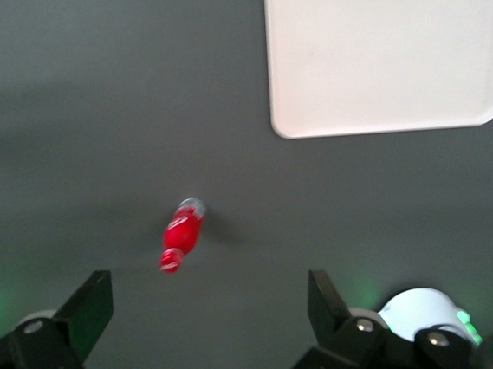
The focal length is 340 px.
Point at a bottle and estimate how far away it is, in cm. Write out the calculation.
Pixel: (184, 228)
Endpoints: (165, 230), (196, 240)
Apparent size = sqrt((196 - 165)**2 + (240 - 230)**2) = 33 px
Physical size ~ 5.2 cm
Depth = focal length * physical size / apparent size = 340 * 5.2 / 33 = 53.6 cm
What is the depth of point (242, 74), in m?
0.568
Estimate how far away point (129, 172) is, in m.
0.620
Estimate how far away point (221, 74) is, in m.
0.569
